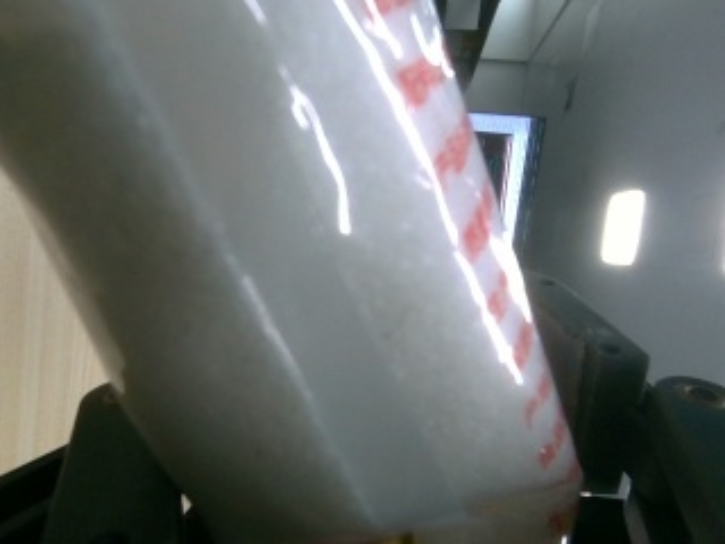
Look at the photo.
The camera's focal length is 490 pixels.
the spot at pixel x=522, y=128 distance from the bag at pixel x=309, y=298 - 258 centimetres
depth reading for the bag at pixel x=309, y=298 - 5 centimetres
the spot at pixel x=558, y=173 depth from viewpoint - 263 centimetres
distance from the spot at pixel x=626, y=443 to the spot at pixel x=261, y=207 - 6 centimetres
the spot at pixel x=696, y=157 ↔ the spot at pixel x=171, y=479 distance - 241 centimetres
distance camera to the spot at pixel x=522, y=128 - 241 centimetres
